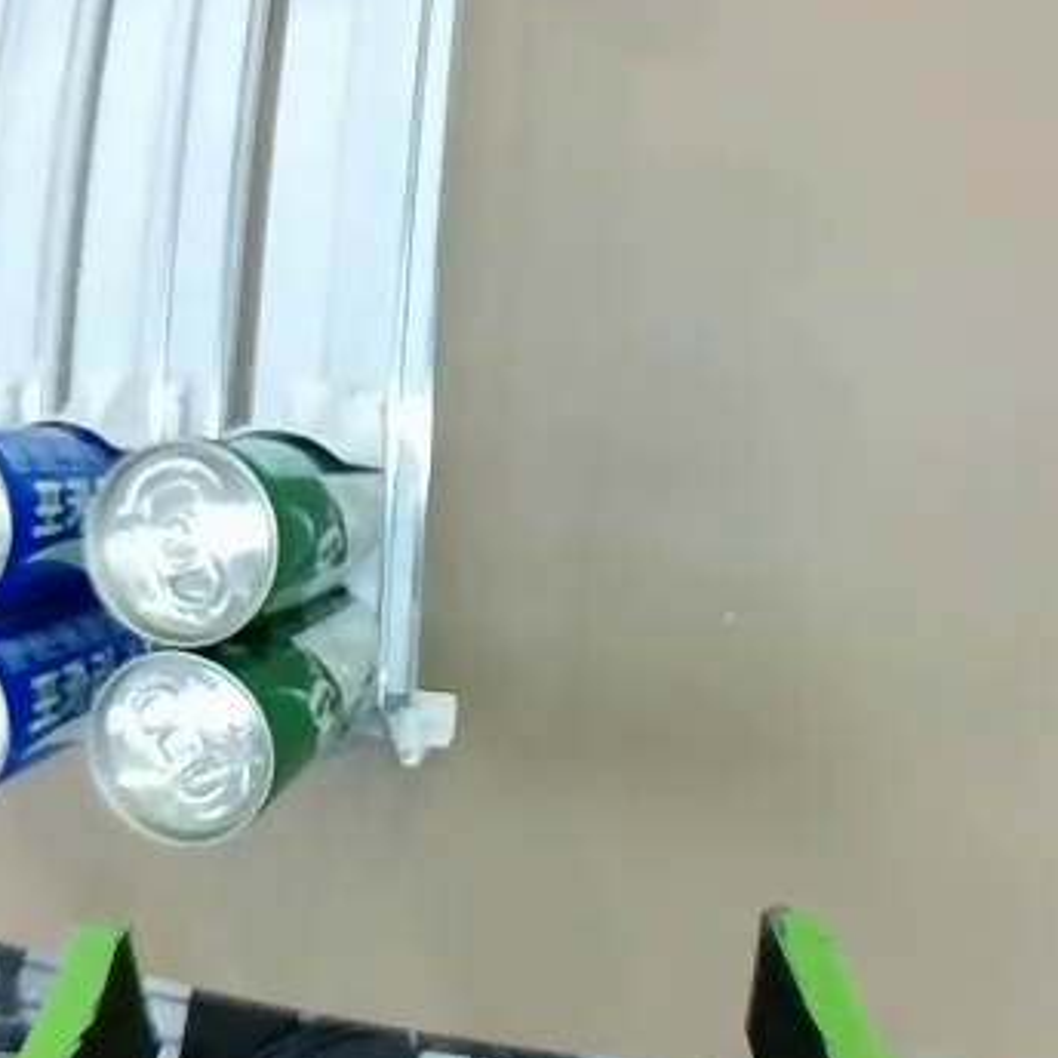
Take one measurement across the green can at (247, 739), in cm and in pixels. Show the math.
True size ~ 4.0 cm
Edges: (220, 650), (267, 803)
Size in pixels = sqrt((267 - 220)**2 + (803 - 650)**2) = 160 px
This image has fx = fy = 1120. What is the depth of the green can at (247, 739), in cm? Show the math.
Depth = focal length * true size / size in pixels = 1120 * 4.0 / 160 = 28.0 cm
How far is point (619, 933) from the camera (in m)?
0.412
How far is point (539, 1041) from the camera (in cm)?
42.3
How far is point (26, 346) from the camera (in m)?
0.412
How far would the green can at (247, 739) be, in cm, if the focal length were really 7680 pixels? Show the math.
Depth = focal length * true size / size in pixels = 7680 * 4.0 / 160 = 192.0 cm
